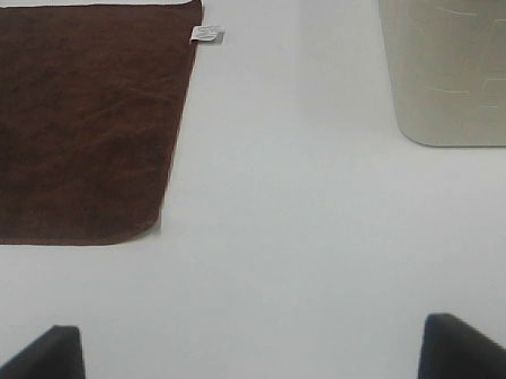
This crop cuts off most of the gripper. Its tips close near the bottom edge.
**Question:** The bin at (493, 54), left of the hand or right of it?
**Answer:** right

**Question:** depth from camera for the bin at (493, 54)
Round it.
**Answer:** It's roughly 0.38 m from the lens.

